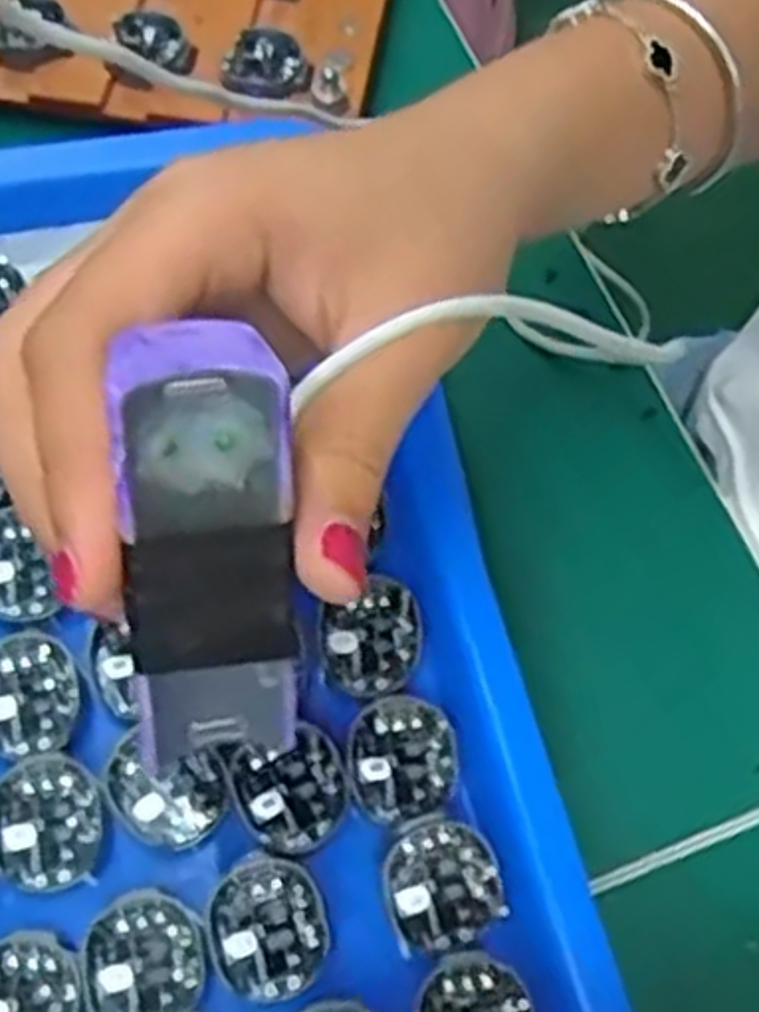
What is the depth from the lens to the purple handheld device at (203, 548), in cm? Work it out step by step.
Opposite edges: (194, 318), (232, 746)
Real size across the line of sight ≈ 7.1 cm
Size in the image = sqrt((232 - 194)^2 + (746 - 318)^2) = 430 px
Focal length ≈ 1220 px
Depth = focal length * real size / size in the image = 1220 * 7.1 / 430 = 20.1 cm
